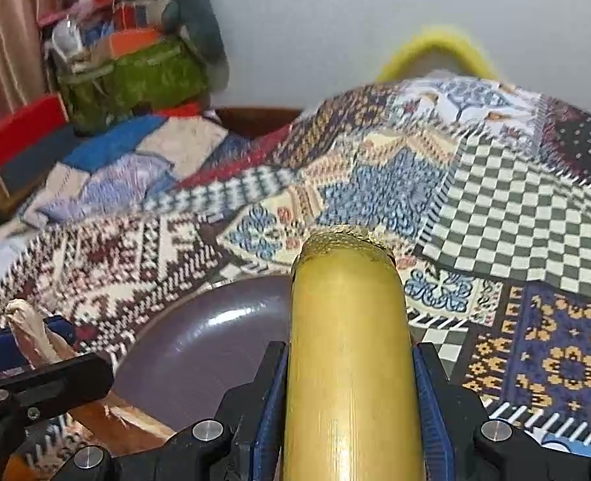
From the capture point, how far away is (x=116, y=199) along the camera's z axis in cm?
83.5

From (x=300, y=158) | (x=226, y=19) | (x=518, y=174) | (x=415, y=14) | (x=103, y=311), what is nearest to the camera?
(x=103, y=311)

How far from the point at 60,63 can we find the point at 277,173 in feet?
5.19

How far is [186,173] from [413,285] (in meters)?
0.71

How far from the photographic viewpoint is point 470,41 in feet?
3.62

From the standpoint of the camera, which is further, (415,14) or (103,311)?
(415,14)

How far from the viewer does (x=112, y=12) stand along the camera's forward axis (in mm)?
1402

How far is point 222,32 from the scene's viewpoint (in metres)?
1.51

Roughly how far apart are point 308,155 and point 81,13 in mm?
1692

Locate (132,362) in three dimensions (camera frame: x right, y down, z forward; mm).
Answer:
(-107, 77, 238)

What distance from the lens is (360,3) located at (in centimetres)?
120.1

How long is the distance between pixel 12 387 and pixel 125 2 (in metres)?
1.74

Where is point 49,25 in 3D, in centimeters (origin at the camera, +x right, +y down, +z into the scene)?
(-118.6, -99.6, 142.6)

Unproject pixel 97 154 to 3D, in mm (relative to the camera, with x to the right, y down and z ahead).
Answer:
(-501, -215, 908)

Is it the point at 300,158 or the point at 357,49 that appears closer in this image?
the point at 300,158

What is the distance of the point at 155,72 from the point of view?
4.653 feet

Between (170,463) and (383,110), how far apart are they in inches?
19.91

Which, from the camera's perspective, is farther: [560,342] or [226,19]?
[226,19]

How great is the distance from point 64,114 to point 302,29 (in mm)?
886

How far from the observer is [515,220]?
0.33 m

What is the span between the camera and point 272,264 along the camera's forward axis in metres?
0.34

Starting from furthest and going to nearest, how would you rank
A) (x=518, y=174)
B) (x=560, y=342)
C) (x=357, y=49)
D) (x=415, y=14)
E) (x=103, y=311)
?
(x=357, y=49) > (x=415, y=14) > (x=518, y=174) > (x=103, y=311) > (x=560, y=342)

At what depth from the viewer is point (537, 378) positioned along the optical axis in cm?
20.1
